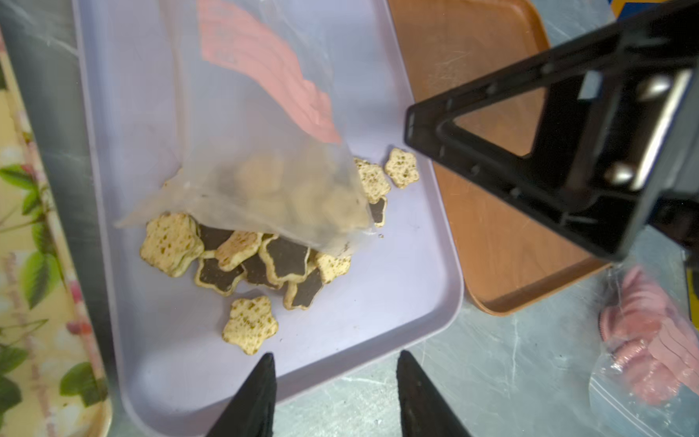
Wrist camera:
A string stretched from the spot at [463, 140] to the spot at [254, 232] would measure 11cm.
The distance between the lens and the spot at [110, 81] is 15cm.
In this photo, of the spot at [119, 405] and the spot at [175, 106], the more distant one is the spot at [175, 106].
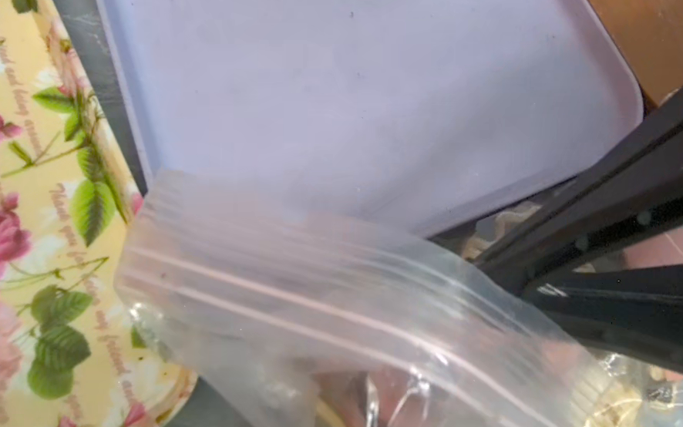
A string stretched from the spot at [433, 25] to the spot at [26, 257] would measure 19cm.
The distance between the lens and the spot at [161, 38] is 25cm.
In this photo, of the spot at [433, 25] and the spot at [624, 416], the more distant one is the spot at [433, 25].
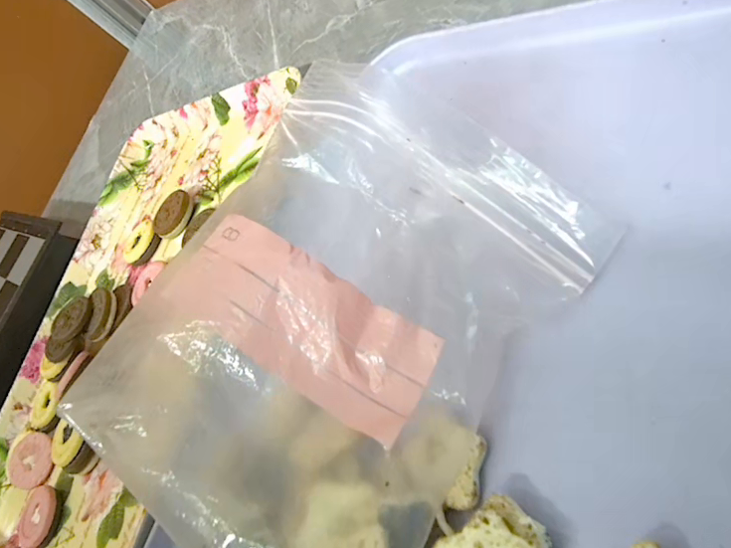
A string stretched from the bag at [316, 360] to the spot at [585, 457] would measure 8cm.
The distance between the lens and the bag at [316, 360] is 21cm.
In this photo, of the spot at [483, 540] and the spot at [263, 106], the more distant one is the spot at [263, 106].
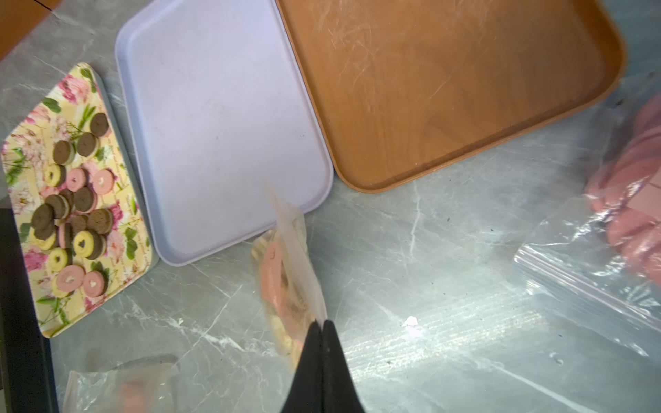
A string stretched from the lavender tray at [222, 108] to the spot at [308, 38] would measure 12cm.
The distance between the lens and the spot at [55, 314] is 31cm.
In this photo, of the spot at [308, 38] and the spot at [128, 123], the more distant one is the spot at [128, 123].
